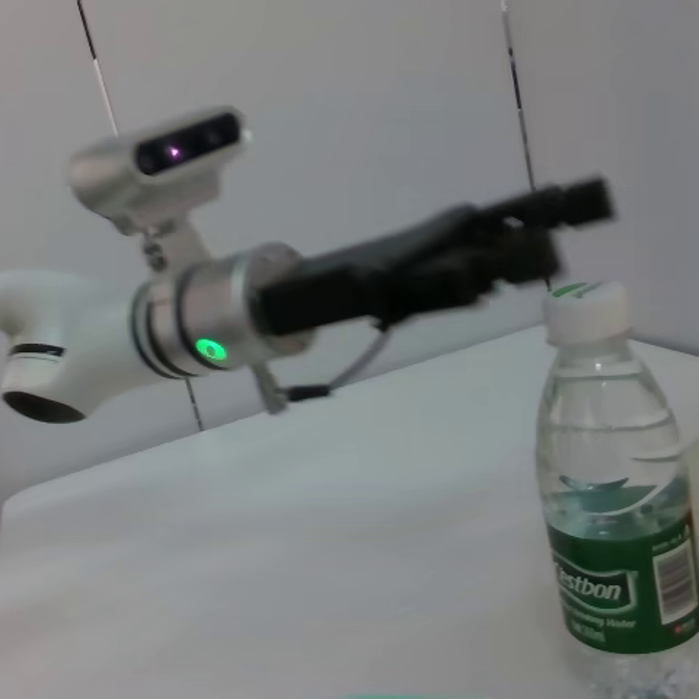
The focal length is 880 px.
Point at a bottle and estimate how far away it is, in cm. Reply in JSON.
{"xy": [615, 491], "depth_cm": 34.7}
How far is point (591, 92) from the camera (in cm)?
79.0
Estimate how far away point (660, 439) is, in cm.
34.7
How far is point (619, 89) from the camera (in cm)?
75.2
